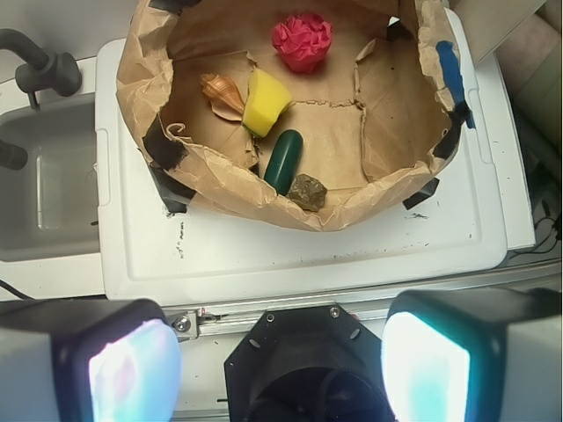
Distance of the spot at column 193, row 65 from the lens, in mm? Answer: 298mm
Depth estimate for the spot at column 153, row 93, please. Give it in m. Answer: 0.193m
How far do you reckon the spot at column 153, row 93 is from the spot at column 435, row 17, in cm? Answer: 20.0cm
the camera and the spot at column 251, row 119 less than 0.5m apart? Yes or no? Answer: yes
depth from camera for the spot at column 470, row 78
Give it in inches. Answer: 11.6in
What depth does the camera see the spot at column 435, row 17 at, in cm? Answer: 18.5cm
